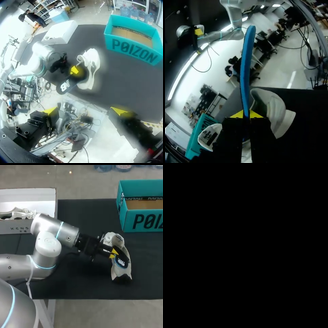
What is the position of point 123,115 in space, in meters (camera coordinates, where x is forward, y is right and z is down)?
(0.072, 0.053, 0.043)

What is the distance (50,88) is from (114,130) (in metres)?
1.623

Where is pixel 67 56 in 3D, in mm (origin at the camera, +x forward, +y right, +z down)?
(583, -120, -217)

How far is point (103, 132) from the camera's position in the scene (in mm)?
956

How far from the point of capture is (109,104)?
0.399 meters

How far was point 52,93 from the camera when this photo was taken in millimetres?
1539

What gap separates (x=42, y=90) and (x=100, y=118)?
60.38 inches

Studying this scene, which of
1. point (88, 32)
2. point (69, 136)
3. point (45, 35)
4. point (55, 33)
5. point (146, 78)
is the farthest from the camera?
point (69, 136)

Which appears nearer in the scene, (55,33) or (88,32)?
(88,32)

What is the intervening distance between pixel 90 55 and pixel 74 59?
165 millimetres

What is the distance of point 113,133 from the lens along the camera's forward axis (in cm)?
90.5

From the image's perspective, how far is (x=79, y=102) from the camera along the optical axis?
1153 millimetres

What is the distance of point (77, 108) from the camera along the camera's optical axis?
1.138m

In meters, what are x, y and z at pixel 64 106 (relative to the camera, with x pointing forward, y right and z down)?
(1.196, -0.315, 0.447)

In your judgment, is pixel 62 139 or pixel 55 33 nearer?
pixel 55 33

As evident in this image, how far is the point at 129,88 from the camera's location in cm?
36.6

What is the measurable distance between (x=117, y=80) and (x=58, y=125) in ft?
3.680

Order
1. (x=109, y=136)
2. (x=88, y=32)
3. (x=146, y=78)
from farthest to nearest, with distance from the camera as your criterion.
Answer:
(x=109, y=136)
(x=88, y=32)
(x=146, y=78)

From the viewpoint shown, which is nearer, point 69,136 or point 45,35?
point 45,35

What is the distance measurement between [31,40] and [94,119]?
80.43 inches

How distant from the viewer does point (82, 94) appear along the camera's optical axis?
473mm

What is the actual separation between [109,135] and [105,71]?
115.6 centimetres

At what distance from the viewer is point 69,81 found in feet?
1.114
